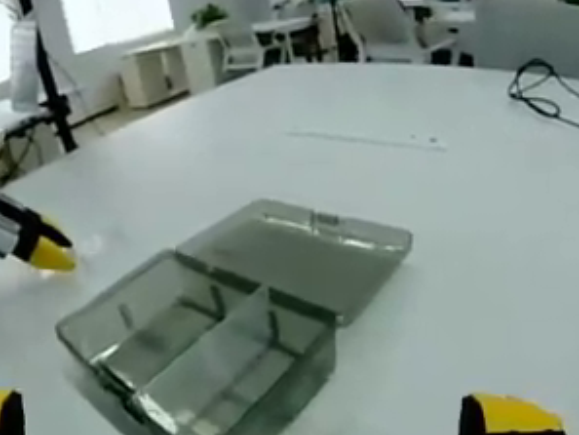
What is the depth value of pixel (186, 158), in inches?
25.5 inches
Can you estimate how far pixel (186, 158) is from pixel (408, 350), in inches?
19.5 inches
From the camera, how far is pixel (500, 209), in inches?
15.3 inches
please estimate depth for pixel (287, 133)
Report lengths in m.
0.677 metres
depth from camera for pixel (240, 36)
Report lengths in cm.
335.4 centimetres
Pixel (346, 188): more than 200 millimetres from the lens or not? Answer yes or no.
yes
